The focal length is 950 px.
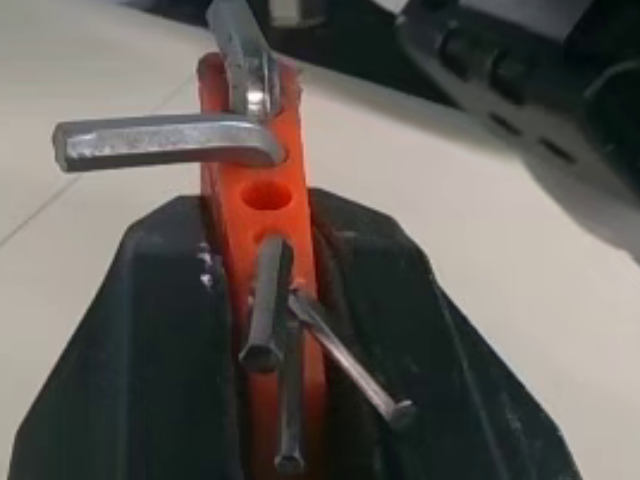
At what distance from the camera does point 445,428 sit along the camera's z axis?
0.067 m

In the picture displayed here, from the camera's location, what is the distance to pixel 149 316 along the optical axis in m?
0.069

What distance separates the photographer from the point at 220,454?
0.062 meters

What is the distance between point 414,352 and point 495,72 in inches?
2.21

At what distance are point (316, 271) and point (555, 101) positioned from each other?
0.151 feet

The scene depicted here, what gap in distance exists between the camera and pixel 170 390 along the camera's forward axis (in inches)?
2.53

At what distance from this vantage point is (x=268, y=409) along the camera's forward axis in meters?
0.073

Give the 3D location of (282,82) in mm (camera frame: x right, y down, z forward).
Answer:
(-4, -15, 89)

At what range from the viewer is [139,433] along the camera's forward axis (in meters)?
0.062

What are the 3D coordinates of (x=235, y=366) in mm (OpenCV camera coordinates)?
(-7, 9, 72)

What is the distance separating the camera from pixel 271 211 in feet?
0.266

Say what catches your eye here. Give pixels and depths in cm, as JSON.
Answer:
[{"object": "hex key holder", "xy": [259, 263], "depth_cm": 7.7}]

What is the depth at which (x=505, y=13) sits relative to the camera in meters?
0.117
